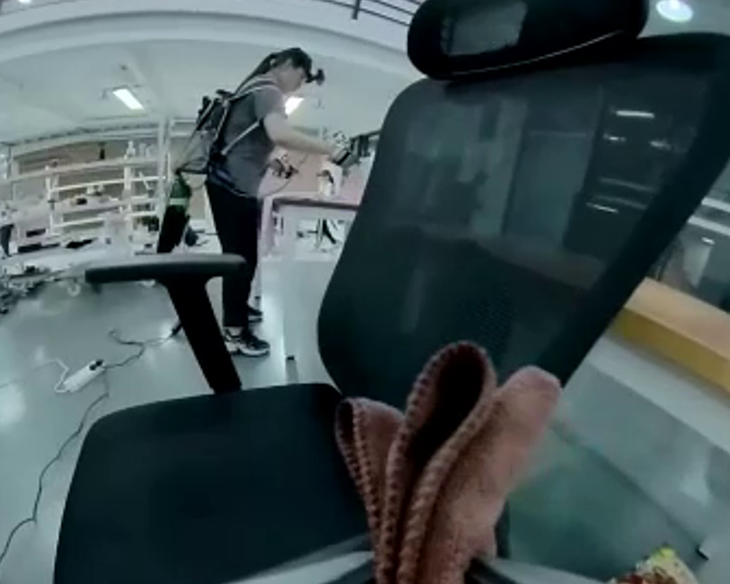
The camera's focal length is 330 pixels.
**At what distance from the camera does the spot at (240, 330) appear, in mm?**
1835

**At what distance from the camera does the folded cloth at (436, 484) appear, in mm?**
72

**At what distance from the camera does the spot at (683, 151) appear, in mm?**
174

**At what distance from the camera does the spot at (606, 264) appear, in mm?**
209

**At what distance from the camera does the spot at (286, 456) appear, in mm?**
438

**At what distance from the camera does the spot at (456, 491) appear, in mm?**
72

